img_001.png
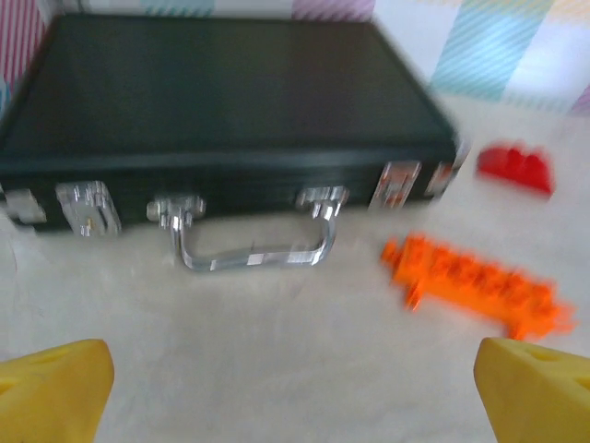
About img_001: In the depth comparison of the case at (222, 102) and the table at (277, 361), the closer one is the table.
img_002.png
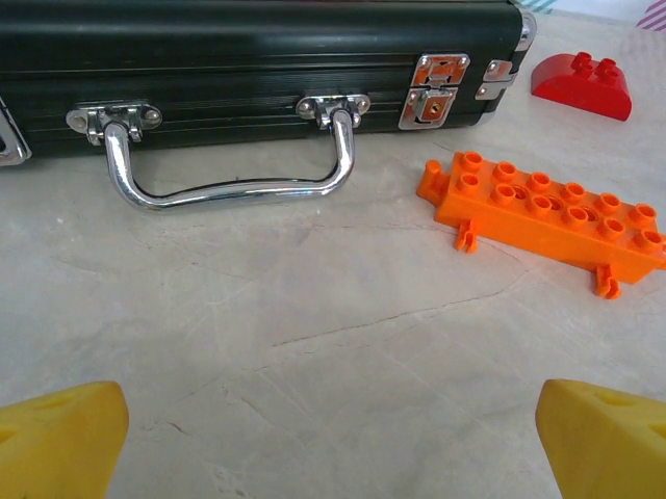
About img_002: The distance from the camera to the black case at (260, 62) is 6.5 inches.
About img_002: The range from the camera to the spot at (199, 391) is 5.3 inches.
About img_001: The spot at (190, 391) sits 7.4 inches from the camera.
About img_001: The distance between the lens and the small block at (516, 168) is 12.1 inches.
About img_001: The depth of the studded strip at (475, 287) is 8.8 inches.
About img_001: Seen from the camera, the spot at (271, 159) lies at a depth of 8.4 inches.
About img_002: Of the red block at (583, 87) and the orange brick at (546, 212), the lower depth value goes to the orange brick.
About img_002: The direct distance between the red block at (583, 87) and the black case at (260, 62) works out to 8.7 inches.
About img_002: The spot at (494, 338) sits 6.3 inches from the camera.
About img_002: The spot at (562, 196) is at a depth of 7.3 inches.
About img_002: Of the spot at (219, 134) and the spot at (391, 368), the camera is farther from the spot at (219, 134).
